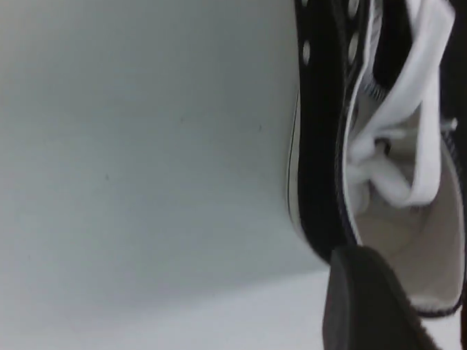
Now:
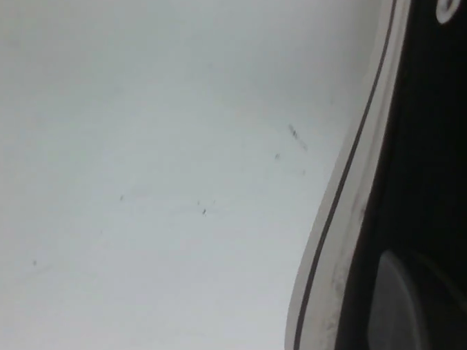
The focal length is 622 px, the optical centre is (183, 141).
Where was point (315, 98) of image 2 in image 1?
hidden
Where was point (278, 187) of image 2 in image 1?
hidden
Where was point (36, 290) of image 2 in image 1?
[111, 213]
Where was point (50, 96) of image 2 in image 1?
[111, 34]
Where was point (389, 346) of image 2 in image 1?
on the gripper
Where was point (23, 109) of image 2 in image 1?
[86, 48]
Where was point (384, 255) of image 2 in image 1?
on the gripper
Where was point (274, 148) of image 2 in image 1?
hidden
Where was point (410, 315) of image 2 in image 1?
on the gripper
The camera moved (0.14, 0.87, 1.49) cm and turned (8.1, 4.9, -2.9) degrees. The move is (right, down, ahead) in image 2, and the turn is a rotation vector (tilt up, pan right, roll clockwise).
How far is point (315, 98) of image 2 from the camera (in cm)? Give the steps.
In image 1: hidden, so can't triangulate
Estimated depth ≈ 28.6 cm
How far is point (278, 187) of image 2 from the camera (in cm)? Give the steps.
In image 1: hidden, so can't triangulate
Estimated depth ≈ 28.5 cm
